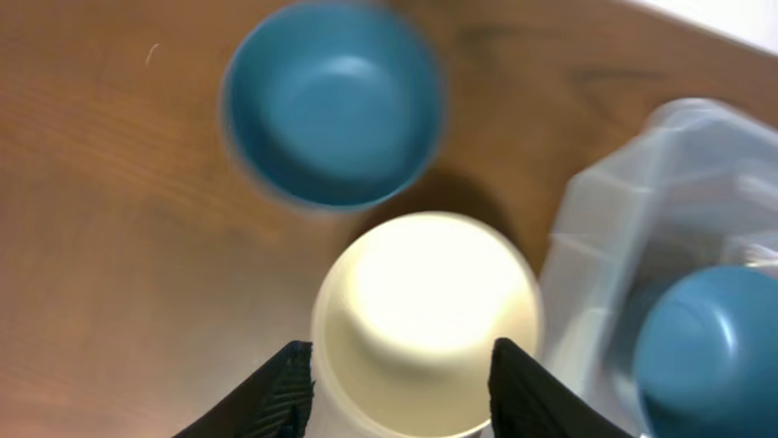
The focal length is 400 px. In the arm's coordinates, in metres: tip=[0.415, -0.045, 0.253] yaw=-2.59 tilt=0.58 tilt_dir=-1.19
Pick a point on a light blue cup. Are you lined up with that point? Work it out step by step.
Light blue cup: at (333, 90)
Where the gripper would land: (356, 290)
Error right in the picture ≈ -0.026 m
Error up in the picture ≈ 0.181 m
Picture right, in the arm's axes = (cos(yaw), sin(yaw)) = (cos(-2.59), sin(-2.59)) = (-0.852, -0.524)
Picture up, in the arm's axes = (-sin(yaw), cos(yaw)) = (0.524, -0.852)
Move = error right · picture right + error up · picture up = -0.026 · (-0.852, -0.524) + 0.181 · (0.524, -0.852) = (0.117, -0.141) m
Target = tip + move = (0.415, -0.045) + (0.117, -0.141) = (0.532, -0.186) m
Length of the move = √(0.117² + (-0.141)²) = 0.183 m
Lined up (within 0.02 m)? 0.183 ≥ 0.02, so no
